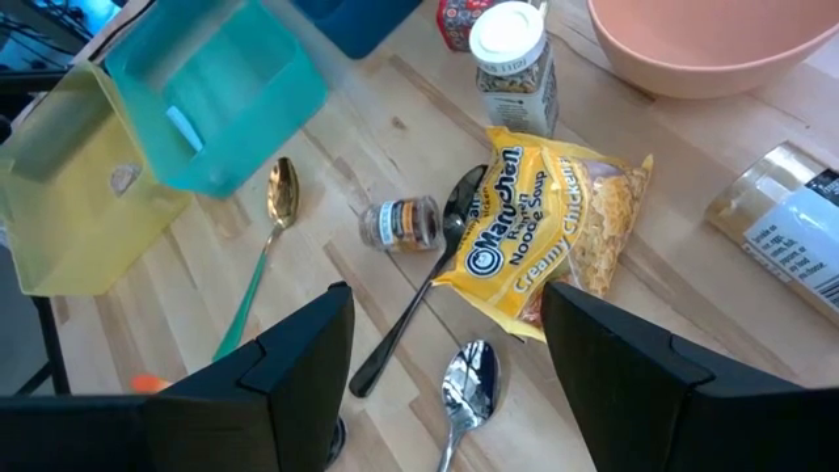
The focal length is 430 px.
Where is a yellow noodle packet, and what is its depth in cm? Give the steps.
Pixel: (560, 194)
Opposite edges: (506, 331), (572, 144)
Apparent size = √((572 - 506)² + (331 - 144)²) = 198 px
Physical size ≈ 13.1 cm
Distance from the camera = focal length × physical size / apparent size = 430 × 13.1 / 198 = 28.4 cm
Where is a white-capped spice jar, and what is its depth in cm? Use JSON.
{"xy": [507, 37], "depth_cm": 25.2}
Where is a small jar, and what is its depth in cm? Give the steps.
Pixel: (400, 223)
Opposite edges: (397, 201), (404, 250)
Apparent size = √((404 - 397)² + (250 - 201)²) = 49 px
Physical size ≈ 4.0 cm
Distance from the camera = focal length × physical size / apparent size = 430 × 4.0 / 49 = 35.1 cm
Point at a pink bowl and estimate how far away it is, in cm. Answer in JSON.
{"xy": [691, 47], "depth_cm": 31.0}
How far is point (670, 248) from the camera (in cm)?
28.3
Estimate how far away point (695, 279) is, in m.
0.272
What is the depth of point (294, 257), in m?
0.396
